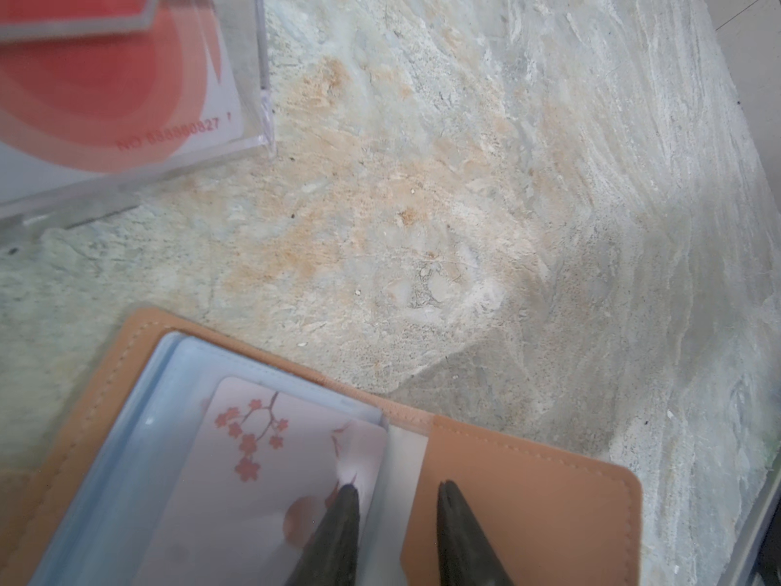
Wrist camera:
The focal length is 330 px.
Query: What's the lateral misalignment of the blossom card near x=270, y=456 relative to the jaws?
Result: 1.5 inches to the left
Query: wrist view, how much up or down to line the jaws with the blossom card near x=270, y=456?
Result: 0.3 inches up
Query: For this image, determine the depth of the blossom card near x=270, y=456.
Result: around 3.8 inches
